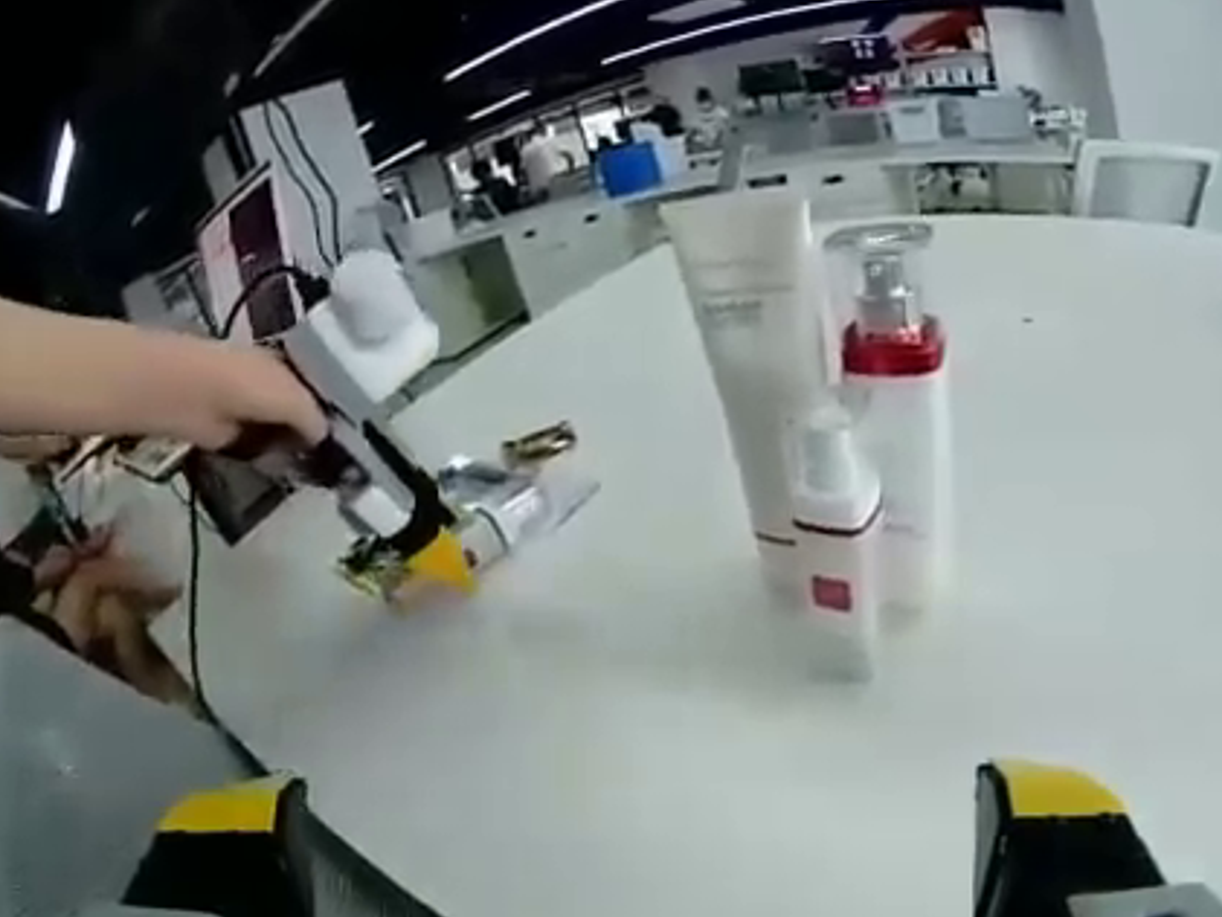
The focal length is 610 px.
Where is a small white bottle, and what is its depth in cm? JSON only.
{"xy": [837, 483], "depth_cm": 19.4}
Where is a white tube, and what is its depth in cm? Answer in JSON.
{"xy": [741, 242], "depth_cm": 21.1}
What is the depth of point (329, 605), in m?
0.41
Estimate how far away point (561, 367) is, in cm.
69.5
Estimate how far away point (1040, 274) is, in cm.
58.2
